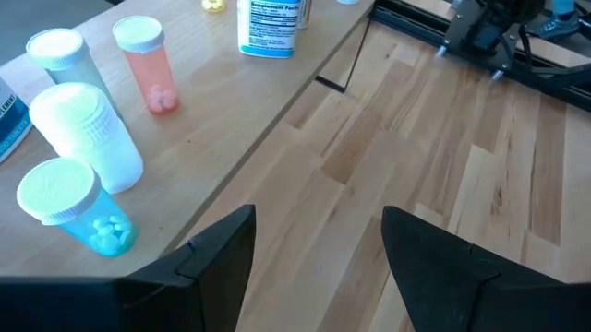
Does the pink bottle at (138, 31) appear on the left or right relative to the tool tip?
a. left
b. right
a
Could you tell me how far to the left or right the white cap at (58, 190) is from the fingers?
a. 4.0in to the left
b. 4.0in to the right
a
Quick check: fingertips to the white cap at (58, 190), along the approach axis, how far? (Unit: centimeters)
0.6cm
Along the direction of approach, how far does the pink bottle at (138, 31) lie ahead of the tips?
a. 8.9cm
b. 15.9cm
a
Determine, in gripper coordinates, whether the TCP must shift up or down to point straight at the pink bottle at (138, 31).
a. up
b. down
a
